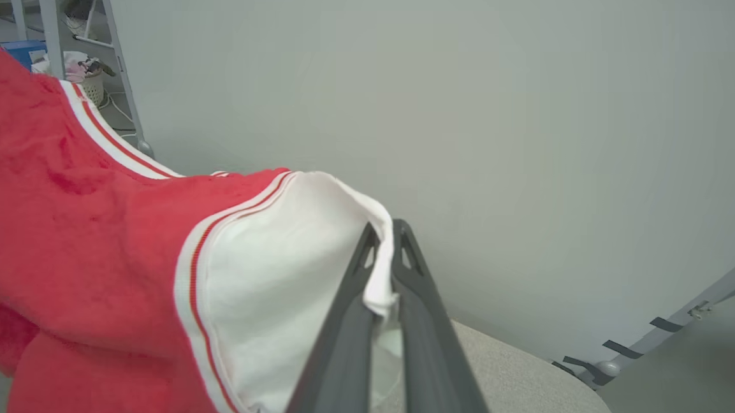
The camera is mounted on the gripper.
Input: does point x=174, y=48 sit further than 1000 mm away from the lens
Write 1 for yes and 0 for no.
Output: 0
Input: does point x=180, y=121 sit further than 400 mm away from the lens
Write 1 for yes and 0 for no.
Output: 1
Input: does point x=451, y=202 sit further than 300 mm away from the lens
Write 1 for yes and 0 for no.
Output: 1
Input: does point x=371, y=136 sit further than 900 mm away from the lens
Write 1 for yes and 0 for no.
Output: 0
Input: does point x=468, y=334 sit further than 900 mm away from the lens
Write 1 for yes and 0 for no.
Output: 0
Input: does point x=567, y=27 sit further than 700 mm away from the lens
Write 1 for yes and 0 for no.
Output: 0
